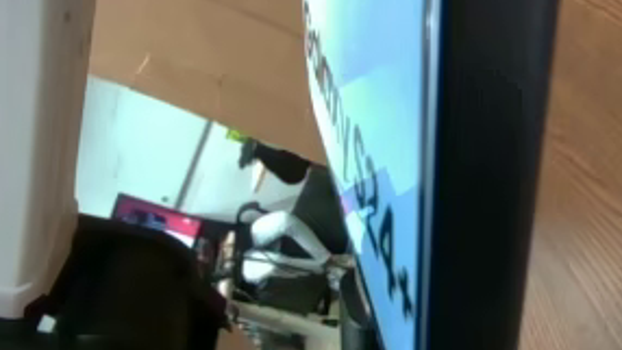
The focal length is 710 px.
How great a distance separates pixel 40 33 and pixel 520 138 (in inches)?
9.39

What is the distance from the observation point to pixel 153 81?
967 millimetres

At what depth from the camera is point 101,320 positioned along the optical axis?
0.328 metres

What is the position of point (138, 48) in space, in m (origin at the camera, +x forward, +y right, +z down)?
(0.947, -0.223, -0.165)

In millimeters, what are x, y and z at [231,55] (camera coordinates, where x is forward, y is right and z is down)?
(956, -103, -160)

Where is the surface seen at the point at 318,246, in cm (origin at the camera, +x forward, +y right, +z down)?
(369.5, 4.9, 36.9)

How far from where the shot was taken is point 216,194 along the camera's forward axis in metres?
4.317

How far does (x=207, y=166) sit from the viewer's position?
4.262 metres

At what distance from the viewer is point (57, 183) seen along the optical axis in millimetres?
299

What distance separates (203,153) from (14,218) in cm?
398.4

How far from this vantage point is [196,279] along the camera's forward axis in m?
0.376

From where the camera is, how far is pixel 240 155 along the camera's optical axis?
4241 millimetres

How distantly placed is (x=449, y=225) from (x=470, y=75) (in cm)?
1.1

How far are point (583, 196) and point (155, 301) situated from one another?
472 mm

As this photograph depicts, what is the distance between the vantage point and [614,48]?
27.68 inches

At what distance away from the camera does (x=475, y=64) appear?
0.139 ft
